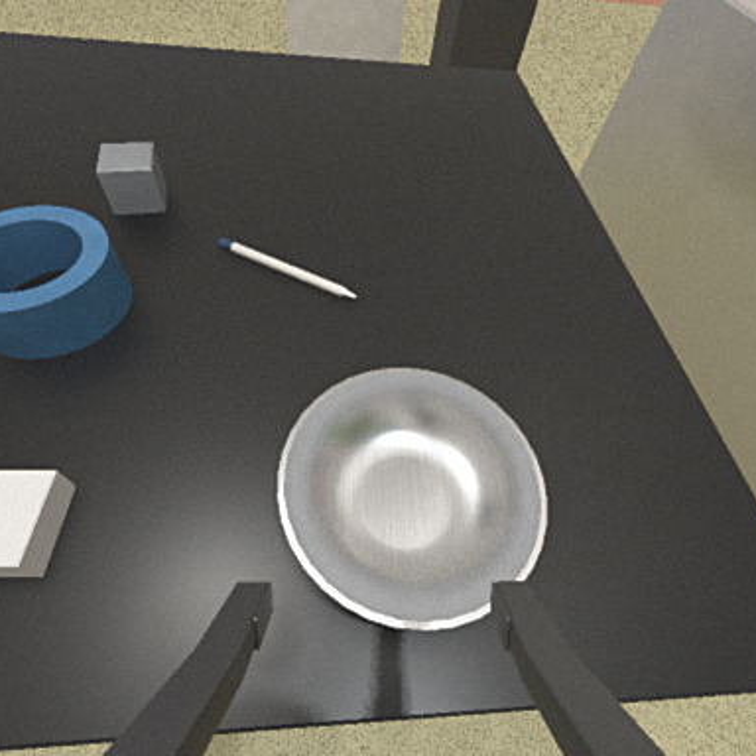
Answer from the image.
### The roll of tape @ 22,258 — how much sideways and how much up or down to line up in centimeters?
27.7 centimeters to the left and 12.3 centimeters up

### Where's the block @ 132,178 relative to you, gripper frame, all three ways in centimeters?
21.4 centimeters to the left, 19.7 centimeters up and 28.2 centimeters forward

### how much further forward from the gripper tips to the surface at 727,623
Use centimeters.
11.1 centimeters

### Tell me the horizontal and vertical moves to align the end effector with the pen @ 286,268. Use centimeters.
8.0 centimeters to the left and 11.8 centimeters up

### How do I reposition the tool tip sideways and up or down so it's aimed at the surface at 727,623 in centimeters?
20.0 centimeters to the right and 9.3 centimeters down

### Does the end effector need a leftward or rightward shift to align with the bowl @ 410,497?
right

